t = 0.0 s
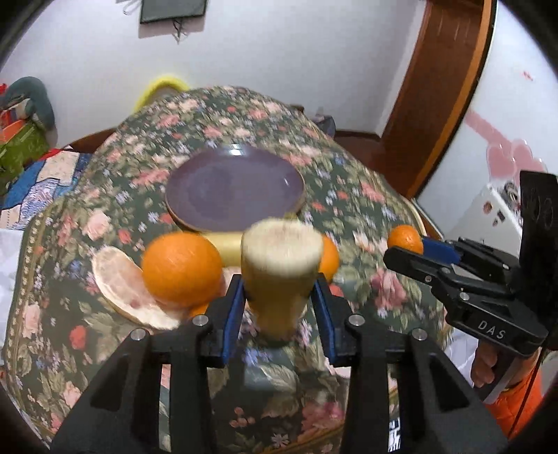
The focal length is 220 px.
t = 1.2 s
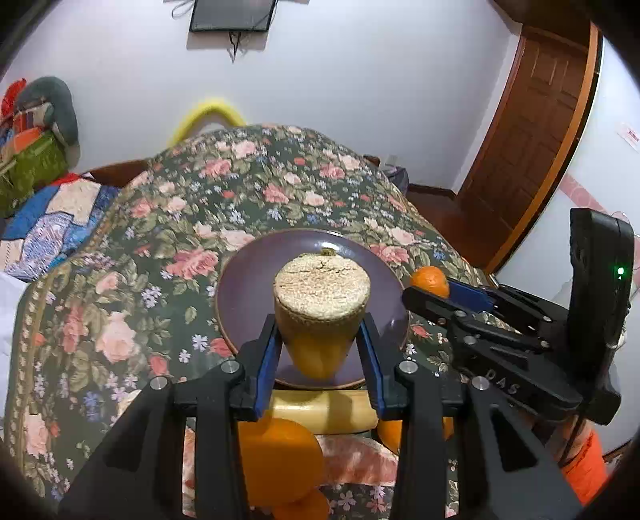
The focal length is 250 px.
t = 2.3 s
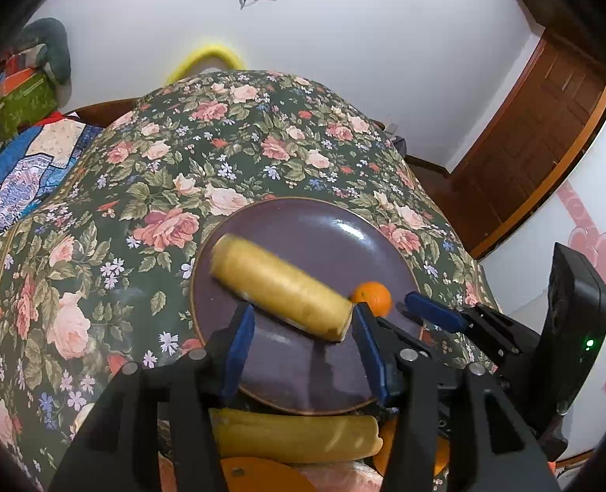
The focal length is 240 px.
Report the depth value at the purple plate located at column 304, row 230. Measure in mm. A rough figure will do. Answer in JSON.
{"result_mm": 227}
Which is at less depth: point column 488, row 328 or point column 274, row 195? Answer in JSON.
{"result": "point column 488, row 328"}
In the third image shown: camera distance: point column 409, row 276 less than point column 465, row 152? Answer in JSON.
{"result": true}
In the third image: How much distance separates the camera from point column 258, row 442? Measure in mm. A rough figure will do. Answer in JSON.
{"result_mm": 97}
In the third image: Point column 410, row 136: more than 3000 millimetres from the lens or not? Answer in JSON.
{"result": false}
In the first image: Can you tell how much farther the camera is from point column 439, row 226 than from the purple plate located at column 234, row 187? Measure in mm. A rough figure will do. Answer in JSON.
{"result_mm": 817}
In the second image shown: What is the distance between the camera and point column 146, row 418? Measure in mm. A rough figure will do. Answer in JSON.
{"result_mm": 46}
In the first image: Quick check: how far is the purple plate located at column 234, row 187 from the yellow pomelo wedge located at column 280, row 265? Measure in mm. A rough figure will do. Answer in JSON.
{"result_mm": 237}
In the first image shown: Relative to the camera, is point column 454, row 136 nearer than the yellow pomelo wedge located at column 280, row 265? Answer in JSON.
{"result": false}
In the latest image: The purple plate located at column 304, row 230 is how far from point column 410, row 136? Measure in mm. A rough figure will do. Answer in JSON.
{"result_mm": 1846}
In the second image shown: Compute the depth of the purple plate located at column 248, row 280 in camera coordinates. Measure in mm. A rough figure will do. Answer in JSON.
{"result_mm": 246}
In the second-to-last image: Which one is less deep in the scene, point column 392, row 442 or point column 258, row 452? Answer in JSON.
{"result": "point column 258, row 452"}
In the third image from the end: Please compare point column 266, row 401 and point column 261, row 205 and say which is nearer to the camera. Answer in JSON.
{"result": "point column 266, row 401"}
